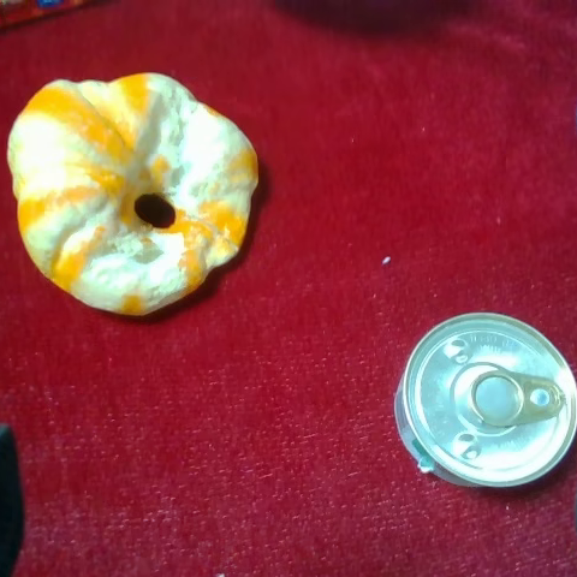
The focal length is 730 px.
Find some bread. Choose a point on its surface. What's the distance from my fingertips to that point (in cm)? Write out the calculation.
Where the fingertips would meet: at (301, 470), depth ~ 12.4 cm
Bread: at (134, 191), depth ~ 31.1 cm
Ahead = object depth - fingertip depth = 31.1 - 12.4 = 18.7 cm
Right of the fingertips ~ -6.6 cm
Down from the fingertips ~ -7.3 cm
Distance = sqrt(ahead**2 + right**2 + down**2) = sqrt(18.7**2 + (-6.6)**2 + (-7.3)**2) = 21.1 cm
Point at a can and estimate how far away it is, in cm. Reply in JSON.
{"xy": [487, 399], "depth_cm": 27.6}
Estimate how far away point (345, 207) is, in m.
0.341
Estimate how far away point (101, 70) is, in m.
0.366
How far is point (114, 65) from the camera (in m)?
0.367
